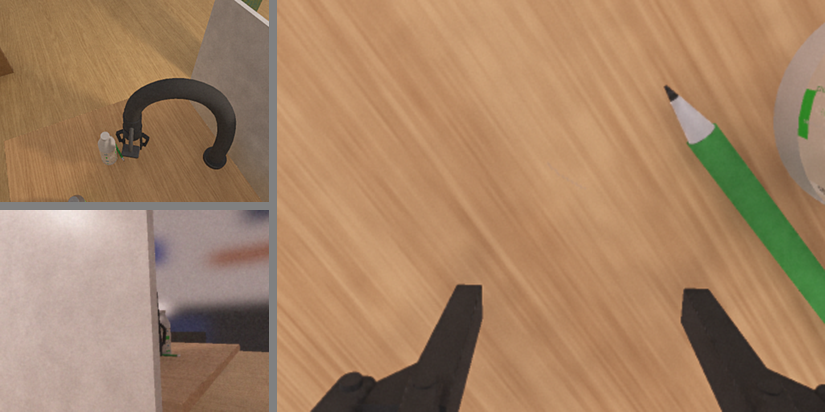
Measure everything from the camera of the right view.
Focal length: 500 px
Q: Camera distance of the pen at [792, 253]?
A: 14.4 cm.
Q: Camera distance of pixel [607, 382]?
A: 17.0 cm.
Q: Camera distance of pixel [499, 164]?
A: 14.5 cm.
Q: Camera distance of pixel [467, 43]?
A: 13.4 cm.
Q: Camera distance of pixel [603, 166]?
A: 14.5 cm.
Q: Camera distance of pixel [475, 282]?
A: 15.8 cm.
